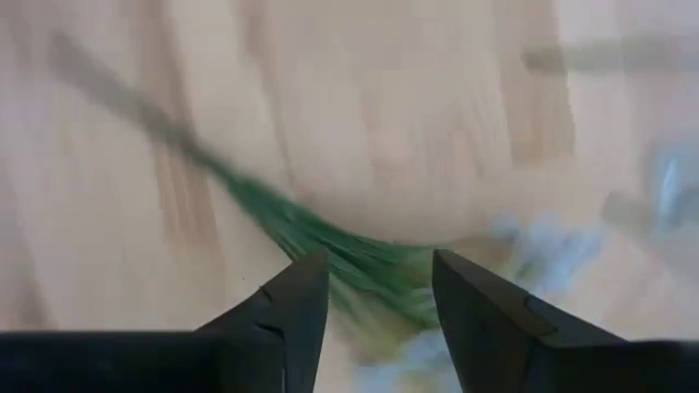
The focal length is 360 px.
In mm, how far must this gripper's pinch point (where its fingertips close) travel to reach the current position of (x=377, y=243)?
108

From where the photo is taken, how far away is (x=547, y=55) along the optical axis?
23.3cm

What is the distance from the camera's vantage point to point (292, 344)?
0.062 m

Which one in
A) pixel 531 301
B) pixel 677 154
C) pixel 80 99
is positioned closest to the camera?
pixel 531 301

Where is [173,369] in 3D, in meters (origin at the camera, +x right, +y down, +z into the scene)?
(-0.018, 0.017, 0.035)

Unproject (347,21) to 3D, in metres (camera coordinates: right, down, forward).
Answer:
(-0.002, -0.104, 0.208)

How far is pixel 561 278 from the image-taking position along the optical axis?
0.242 metres

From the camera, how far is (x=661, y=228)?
0.256 meters

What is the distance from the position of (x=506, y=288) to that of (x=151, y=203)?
184mm

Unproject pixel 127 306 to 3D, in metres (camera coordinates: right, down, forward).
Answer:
(-0.124, 0.060, 0.194)

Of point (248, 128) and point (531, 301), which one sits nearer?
point (531, 301)

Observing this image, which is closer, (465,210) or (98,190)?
(98,190)

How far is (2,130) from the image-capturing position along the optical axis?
17.9 centimetres

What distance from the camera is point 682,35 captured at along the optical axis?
253 millimetres

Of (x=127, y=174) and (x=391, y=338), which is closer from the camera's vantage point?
(x=127, y=174)

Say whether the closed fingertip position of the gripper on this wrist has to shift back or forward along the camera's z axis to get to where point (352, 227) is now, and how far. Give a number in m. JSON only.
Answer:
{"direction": "forward", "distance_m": 0.104}

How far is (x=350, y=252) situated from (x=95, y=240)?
14.1 centimetres

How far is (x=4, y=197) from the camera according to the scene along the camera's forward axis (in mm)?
179

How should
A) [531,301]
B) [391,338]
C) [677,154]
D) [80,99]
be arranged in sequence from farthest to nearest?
[677,154] > [391,338] > [80,99] > [531,301]

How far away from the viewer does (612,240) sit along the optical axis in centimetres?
24.8

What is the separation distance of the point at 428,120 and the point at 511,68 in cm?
6.8

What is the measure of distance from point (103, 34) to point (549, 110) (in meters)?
0.269

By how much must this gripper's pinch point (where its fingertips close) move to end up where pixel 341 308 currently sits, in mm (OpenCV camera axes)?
(-17, 49, 105)

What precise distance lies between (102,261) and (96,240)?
1.2 centimetres

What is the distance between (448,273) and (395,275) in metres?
0.132

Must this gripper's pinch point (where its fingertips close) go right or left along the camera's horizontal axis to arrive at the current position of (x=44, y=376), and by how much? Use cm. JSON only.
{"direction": "left", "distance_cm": 4.1}

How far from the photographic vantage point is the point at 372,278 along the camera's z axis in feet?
0.711
